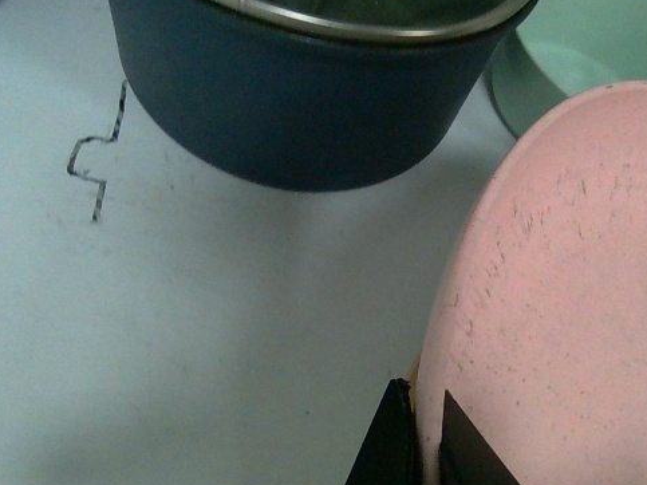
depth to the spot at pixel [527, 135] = 12.1 centimeters
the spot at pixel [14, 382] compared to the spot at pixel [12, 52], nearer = the spot at pixel [14, 382]
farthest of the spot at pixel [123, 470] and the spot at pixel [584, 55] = the spot at pixel [584, 55]
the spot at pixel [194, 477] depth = 16.5 centimeters
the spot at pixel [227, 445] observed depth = 17.2 centimeters
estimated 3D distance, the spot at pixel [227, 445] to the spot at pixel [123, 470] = 3.1 centimeters
